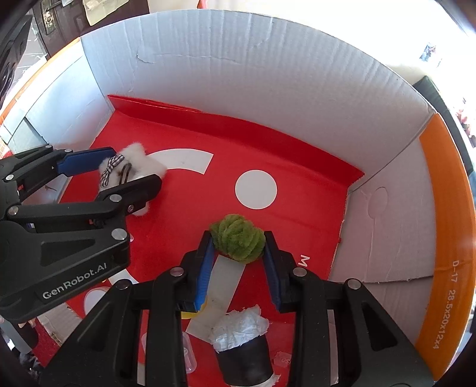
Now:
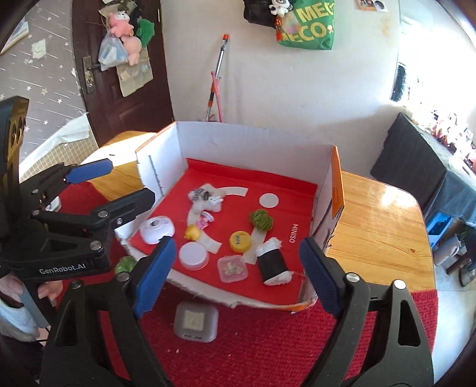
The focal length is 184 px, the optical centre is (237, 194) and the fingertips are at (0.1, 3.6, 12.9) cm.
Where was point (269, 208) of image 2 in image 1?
[255, 210]
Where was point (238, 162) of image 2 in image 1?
[196, 96]
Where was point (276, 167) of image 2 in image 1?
[275, 115]
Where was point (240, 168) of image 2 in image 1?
[200, 111]
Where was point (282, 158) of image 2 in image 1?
[290, 96]
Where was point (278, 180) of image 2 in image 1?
[279, 144]
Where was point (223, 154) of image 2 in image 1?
[166, 81]
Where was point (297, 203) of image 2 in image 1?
[314, 203]
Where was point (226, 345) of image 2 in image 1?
out of view
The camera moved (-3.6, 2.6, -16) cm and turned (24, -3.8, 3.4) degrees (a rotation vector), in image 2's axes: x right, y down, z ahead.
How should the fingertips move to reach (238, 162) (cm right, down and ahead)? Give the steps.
Match in image 1: (196, 96)
Lens distortion: too large to triangulate
Depth ≈ 32.0 cm
Right of the camera ≈ 0.3 cm
Down from the camera ≈ -5.7 cm
From the fingertips = (right, down, depth) - fingertips = (0.3, -5.7, 32.0) - (0.1, 3.6, 12.9) = (0.2, -9.3, 19.1) cm
Between the fingers? no
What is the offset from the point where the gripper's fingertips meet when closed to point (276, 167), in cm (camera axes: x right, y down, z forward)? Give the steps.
Match in image 1: (275, 115)
Lens distortion: too large to triangulate
Depth ≈ 29.7 cm
Right of the camera ≈ 6.5 cm
Down from the camera ≈ -4.4 cm
From the fingertips = (right, down, depth) - fingertips = (6.5, -4.4, 29.7) - (0.1, 3.6, 12.9) = (6.4, -8.0, 16.8) cm
Between the fingers? no
